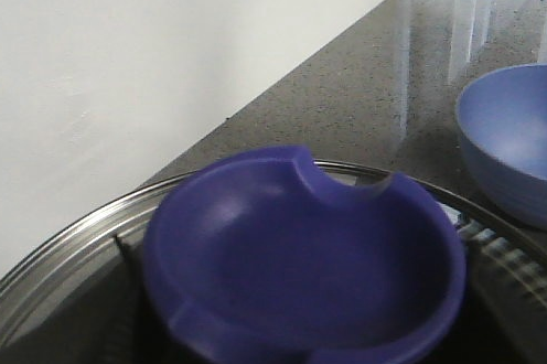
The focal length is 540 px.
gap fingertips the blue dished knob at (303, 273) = 12 mm
